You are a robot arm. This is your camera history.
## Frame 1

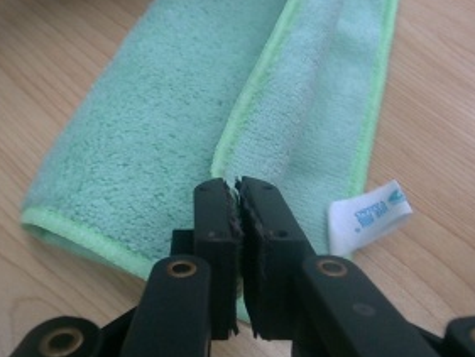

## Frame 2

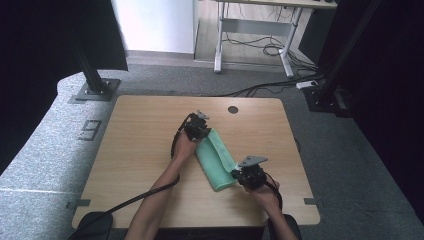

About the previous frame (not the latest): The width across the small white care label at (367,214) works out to 1.7 cm.
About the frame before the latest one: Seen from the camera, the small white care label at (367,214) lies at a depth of 13.6 cm.
